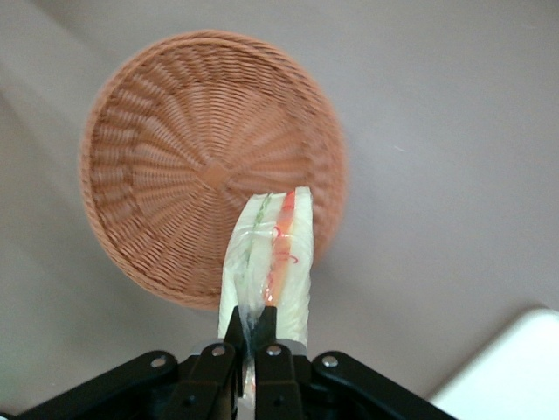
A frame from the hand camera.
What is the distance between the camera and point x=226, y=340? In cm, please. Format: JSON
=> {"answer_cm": 12.6}
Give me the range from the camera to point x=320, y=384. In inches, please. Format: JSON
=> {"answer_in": 4.1}
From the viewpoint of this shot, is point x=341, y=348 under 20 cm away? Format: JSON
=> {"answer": false}
